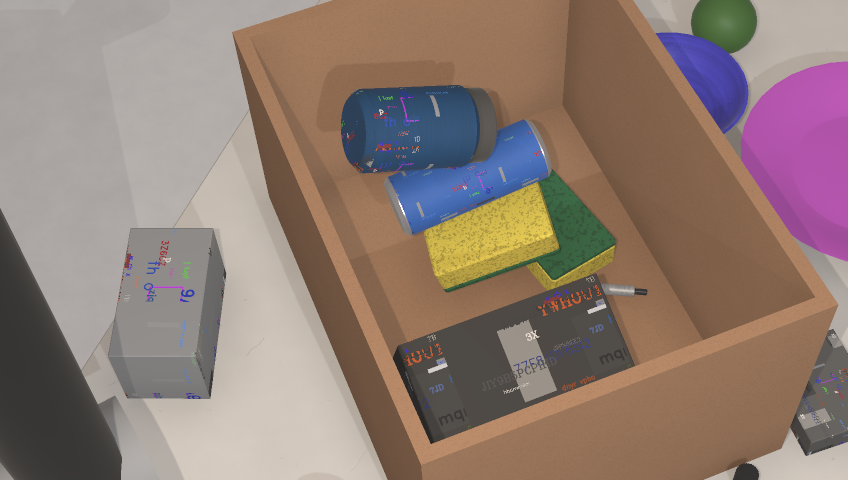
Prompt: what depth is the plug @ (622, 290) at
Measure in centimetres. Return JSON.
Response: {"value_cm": 118.3}

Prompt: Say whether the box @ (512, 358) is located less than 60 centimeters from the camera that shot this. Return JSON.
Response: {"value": false}

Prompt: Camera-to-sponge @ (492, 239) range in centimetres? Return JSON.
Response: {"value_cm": 116.7}

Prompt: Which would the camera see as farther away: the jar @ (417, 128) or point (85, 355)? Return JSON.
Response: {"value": "point (85, 355)"}

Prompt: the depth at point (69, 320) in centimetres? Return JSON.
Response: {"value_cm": 200.5}

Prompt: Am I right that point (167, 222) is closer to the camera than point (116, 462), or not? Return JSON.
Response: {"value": false}

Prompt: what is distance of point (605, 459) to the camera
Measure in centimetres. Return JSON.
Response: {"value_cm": 98.4}

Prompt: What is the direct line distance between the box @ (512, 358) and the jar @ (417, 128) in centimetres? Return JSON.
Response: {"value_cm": 19.1}

